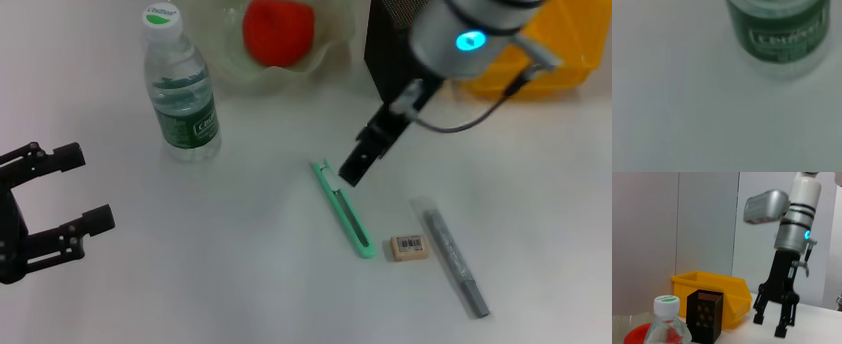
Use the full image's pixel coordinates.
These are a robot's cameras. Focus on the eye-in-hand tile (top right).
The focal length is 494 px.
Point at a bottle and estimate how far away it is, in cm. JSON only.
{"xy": [777, 9], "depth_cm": 23.8}
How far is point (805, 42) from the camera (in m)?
0.272
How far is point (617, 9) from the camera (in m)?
0.347
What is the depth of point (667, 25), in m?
0.338
